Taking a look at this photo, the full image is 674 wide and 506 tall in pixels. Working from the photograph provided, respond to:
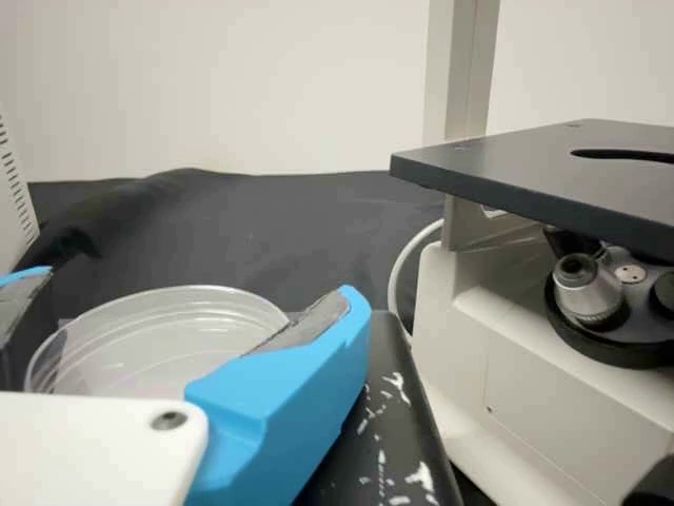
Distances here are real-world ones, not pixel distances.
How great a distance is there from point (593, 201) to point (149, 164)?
119.0 cm

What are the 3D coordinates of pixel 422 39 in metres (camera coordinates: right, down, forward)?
(0.188, -0.469, 1.021)

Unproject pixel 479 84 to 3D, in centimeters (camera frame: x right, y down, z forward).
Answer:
(10.1, -11.9, 32.9)

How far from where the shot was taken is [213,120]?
1.129 meters

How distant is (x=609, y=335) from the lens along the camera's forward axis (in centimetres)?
22.7

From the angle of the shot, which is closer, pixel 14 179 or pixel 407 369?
pixel 407 369

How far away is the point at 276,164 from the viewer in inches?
46.07

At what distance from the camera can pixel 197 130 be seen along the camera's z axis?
1.142m

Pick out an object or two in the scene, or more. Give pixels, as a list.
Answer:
- clear petri dish (158, 336)

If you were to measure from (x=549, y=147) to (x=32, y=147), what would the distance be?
4.220ft

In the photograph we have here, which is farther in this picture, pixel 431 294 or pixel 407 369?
pixel 431 294

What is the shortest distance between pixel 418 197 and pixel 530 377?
63.2cm

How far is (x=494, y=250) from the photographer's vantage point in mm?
309

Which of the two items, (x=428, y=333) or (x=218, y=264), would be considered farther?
(x=218, y=264)

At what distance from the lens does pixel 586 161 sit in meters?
0.227

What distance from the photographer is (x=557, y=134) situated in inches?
11.65

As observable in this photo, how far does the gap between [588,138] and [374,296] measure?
29.5cm

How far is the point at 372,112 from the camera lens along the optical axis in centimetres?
109.8
